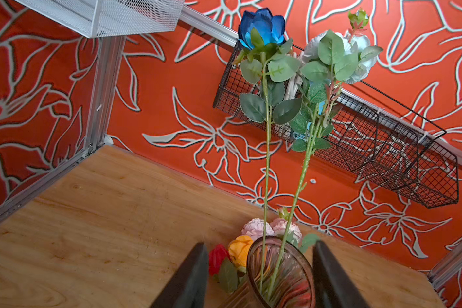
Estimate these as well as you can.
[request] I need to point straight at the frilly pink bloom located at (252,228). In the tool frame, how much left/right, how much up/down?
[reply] left 1.0 centimeters, then down 33.9 centimeters
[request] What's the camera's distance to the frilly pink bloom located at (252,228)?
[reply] 51.0 centimeters
